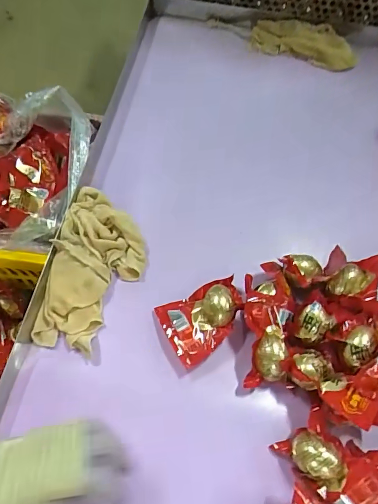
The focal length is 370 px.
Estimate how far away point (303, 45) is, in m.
0.722
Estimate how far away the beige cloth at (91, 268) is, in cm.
51.0
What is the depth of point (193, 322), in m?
0.468
